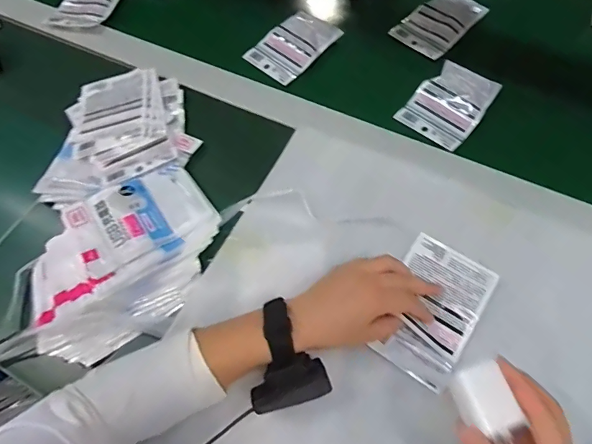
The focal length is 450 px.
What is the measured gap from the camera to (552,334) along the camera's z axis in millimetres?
438

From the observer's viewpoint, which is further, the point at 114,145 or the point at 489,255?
the point at 114,145

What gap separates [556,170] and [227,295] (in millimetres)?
620

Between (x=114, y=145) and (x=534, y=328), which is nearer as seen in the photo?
(x=534, y=328)

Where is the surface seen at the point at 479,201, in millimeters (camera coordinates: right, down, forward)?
(213, -24, 495)

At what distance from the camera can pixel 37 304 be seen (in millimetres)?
523

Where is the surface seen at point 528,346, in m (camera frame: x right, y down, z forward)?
(0.235, 0.125, 0.439)

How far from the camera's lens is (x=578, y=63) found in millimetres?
695

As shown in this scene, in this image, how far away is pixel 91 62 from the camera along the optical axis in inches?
31.97

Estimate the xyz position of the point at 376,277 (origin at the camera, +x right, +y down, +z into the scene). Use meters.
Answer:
(0.080, 0.053, 0.438)

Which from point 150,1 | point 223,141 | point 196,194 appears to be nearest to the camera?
point 196,194

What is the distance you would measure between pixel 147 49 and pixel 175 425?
61.5cm

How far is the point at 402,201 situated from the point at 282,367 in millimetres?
230

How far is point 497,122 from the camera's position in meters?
0.559

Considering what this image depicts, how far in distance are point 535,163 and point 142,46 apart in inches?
28.87

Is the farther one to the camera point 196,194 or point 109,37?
point 109,37

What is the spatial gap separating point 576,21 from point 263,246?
0.643 meters

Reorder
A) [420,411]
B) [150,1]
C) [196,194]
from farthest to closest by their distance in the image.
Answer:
[150,1] > [196,194] > [420,411]

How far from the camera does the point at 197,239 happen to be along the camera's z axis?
20.85 inches

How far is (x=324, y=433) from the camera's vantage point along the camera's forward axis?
0.450 metres

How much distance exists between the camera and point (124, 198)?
0.554m

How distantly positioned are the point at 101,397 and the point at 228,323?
0.118 m

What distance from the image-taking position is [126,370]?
443mm
